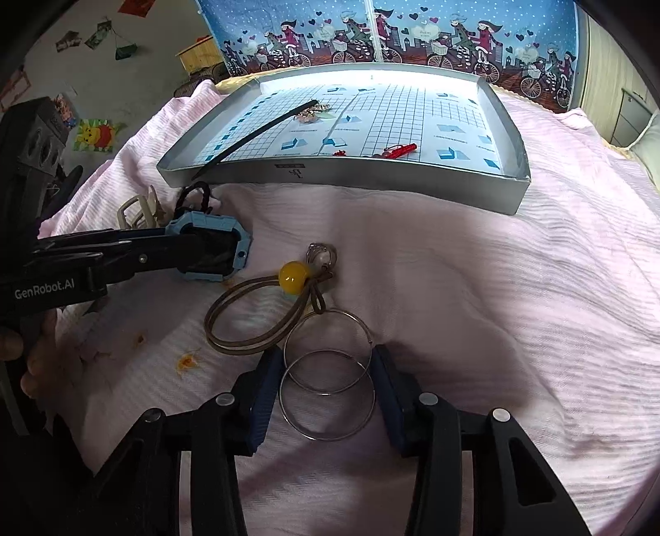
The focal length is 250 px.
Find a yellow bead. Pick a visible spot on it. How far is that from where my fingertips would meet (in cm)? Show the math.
Where the fingertips would meet: pixel (328, 357), depth ≈ 12.9 cm
Yellow bead: pixel (294, 272), depth ≈ 12.6 cm
Ahead = object depth − fingertip depth = 12.6 − 12.9 = -0.3 cm
Right of the fingertips ≈ -1.7 cm
Down from the fingertips ≈ -4.4 cm
Straight-line distance = √(ahead² + right² + down²) = √((-0.3)² + (-1.7)² + (-4.4)²) = 4.7 cm
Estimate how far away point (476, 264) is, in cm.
12.2
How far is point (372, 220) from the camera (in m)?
0.148
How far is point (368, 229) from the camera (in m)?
0.146
